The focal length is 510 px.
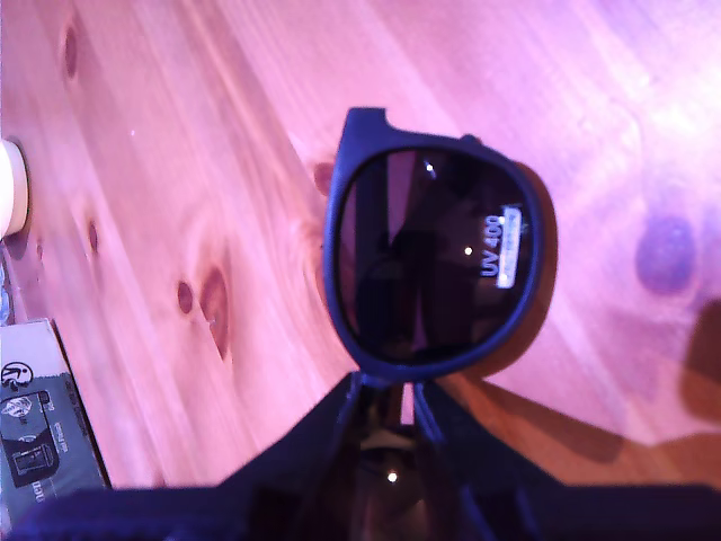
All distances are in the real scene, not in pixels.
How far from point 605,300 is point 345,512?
0.244 feet

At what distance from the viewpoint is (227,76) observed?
0.204m

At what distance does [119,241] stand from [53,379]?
128 millimetres

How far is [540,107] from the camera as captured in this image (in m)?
0.122

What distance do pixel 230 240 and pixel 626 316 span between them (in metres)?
0.154

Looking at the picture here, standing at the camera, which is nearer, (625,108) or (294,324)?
(625,108)

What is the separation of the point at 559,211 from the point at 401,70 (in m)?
0.063

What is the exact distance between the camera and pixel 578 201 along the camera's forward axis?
4.67 inches

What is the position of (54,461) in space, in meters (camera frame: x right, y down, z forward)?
(-0.192, 0.113, 0.313)

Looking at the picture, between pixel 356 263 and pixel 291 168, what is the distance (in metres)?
0.080

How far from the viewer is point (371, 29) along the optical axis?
0.154 meters

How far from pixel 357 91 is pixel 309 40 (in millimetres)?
29

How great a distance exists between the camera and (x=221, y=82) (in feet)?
0.677

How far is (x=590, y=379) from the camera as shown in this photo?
0.121m

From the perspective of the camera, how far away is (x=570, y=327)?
0.402 ft

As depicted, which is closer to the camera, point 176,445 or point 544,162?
point 544,162

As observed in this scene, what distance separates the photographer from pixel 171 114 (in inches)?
9.22

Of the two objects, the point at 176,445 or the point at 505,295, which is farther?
the point at 176,445

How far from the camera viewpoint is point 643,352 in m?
0.112

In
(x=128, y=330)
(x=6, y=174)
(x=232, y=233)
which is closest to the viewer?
(x=232, y=233)

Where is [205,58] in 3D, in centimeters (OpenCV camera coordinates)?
(-6.7, -9.0, 21.2)

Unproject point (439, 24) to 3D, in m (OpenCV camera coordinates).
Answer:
(0.019, -0.068, 0.138)

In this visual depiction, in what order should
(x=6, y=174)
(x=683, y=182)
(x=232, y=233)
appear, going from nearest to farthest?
(x=683, y=182), (x=232, y=233), (x=6, y=174)
